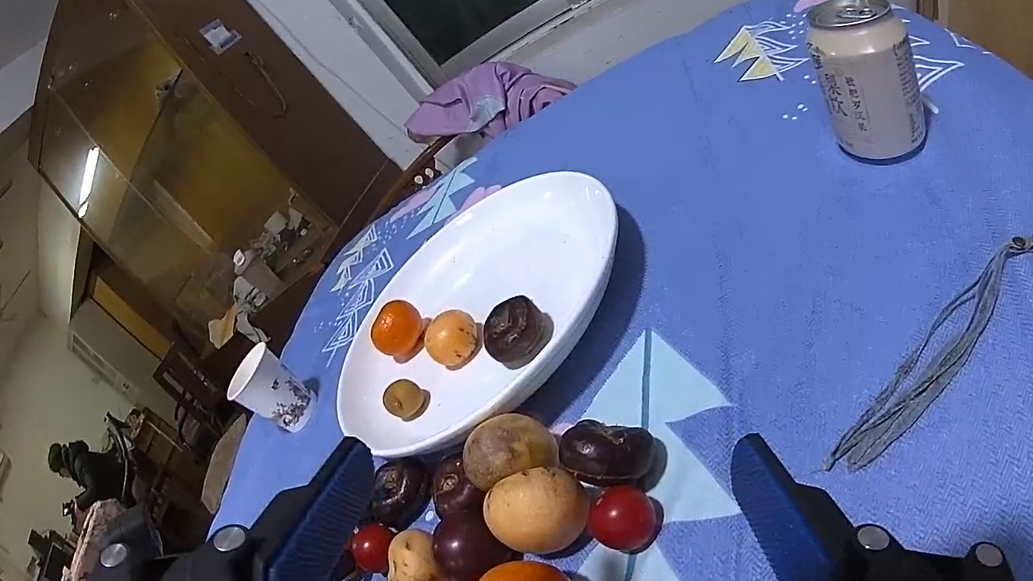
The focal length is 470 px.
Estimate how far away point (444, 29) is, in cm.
134.4
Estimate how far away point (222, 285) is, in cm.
162.3
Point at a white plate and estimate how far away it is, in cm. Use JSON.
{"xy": [540, 240], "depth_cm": 37.2}
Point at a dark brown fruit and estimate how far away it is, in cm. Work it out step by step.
Location: (599, 453)
Opposite edges: (559, 447), (652, 462)
Size in pixels = √((652 - 559)² + (462 - 447)²) = 94 px
True size ≈ 4.0 cm
Depth = focal length · true size / size in pixels = 470 · 4.0 / 94 = 20.0 cm
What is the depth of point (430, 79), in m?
1.44
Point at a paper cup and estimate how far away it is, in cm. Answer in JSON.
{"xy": [265, 388], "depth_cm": 40.6}
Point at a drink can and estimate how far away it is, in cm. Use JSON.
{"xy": [858, 43], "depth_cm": 17.8}
